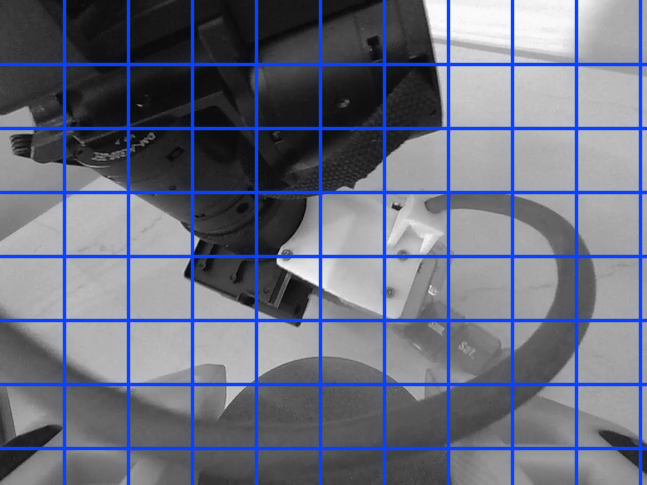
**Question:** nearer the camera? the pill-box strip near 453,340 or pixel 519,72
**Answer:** pill-box strip near 453,340

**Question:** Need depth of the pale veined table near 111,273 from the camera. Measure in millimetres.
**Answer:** 456

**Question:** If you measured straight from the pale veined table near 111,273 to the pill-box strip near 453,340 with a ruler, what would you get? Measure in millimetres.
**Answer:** 382

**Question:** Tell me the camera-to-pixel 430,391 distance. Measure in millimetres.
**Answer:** 86

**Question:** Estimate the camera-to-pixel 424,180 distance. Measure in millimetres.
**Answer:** 421

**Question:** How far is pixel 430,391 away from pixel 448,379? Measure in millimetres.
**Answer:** 6

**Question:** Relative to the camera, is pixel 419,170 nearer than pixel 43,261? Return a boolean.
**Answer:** True

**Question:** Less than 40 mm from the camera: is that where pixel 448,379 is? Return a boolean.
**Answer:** False

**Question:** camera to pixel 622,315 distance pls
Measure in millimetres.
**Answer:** 277

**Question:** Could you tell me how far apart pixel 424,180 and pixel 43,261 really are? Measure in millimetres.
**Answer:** 484

